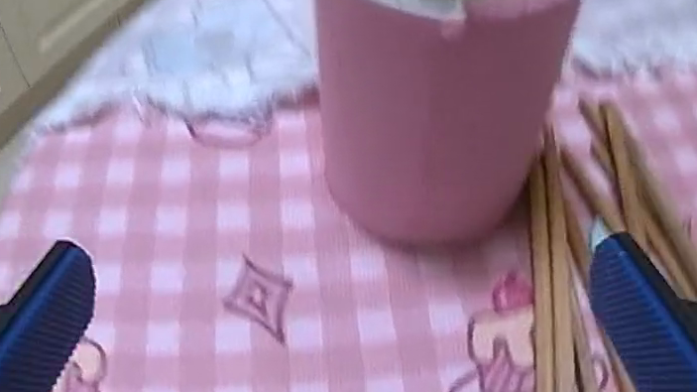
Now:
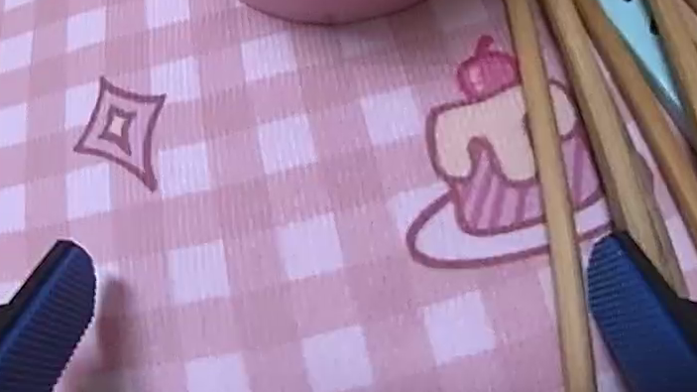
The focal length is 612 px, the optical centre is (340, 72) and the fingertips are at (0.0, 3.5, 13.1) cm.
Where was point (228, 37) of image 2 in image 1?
[340, 245]
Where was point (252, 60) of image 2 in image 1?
[356, 264]
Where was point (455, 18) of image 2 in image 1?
[496, 256]
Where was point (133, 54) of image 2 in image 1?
[270, 244]
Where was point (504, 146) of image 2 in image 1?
[515, 345]
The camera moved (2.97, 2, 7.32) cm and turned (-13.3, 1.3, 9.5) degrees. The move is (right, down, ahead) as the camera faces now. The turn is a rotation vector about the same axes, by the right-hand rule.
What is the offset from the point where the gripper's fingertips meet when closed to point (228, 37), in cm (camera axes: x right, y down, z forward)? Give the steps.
In image 1: (340, 245)
Lens distortion: small
Corrected for the turn = (340, 245) rotated by (13.3, -1.3, -9.5) degrees = (342, 98)
Shift in x = 342 - 228 = 114 px
Pixels from centre = 342 - 340 = 2 px
Depth = (focal length * move right - pixels from centre * move ahead) / shift = (612 * 2.97 - 2 * 7.32) / 114 = (1817.64 - 14.64) / 114 = 1803 / 114 = 15.8 cm
Right of the camera = (x - centre x) * depth / focal length = (228 - 340) * 15.8 / 612 = -2.9 cm
Down from the camera = (y - centre y) * depth / focal length = (37 - 72) * 15.8 / 612 = -0.9 cm
From the fingertips = (right, down, depth) - fingertips = (-2.9, -0.9, 15.8) - (0.0, 3.5, 13.1) = (-2.9, -4.4, 2.7) cm
Between the fingers? no
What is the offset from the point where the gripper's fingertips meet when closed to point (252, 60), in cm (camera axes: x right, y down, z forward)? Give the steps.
In image 1: (356, 264)
Lens distortion: small
Corrected for the turn = (356, 264) rotated by (13.3, -1.3, -9.5) degrees = (360, 113)
Shift in x = 360 - 252 = 108 px
Pixels from centre = 360 - 340 = 20 px
Depth = (focal length * move right - pixels from centre * move ahead) / shift = (612 * 2.97 - 20 * 7.32) / 108 = (1817.64 - 146.4) / 108 = 1671.24 / 108 = 15.5 cm
Right of the camera = (x - centre x) * depth / focal length = (252 - 340) * 15.5 / 612 = -2.2 cm
Down from the camera = (y - centre y) * depth / focal length = (60 - 72) * 15.5 / 612 = -0.3 cm
From the fingertips = (right, down, depth) - fingertips = (-2.2, -0.3, 15.5) - (0.0, 3.5, 13.1) = (-2.2, -3.8, 2.4) cm
Between the fingers? no
